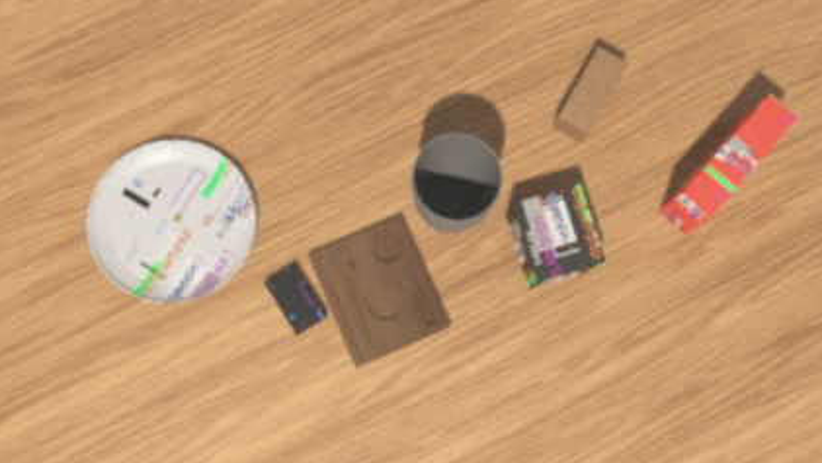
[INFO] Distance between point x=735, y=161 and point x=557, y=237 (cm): 16.3
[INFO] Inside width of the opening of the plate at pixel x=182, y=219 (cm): 14.2
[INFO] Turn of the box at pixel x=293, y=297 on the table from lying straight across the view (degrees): 58
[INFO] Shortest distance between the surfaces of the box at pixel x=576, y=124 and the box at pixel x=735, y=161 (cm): 9.4
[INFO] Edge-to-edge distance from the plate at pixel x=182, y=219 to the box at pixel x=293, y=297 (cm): 2.5
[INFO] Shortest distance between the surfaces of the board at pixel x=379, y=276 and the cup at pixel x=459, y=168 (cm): 1.6
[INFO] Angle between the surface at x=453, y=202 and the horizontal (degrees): 0
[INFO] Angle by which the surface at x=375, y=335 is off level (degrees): 0
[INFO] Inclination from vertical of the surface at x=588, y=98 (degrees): 90
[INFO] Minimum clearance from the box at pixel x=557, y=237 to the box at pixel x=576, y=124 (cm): 5.1
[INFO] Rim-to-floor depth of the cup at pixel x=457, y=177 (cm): 10.1
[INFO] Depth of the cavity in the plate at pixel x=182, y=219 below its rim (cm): 1.0
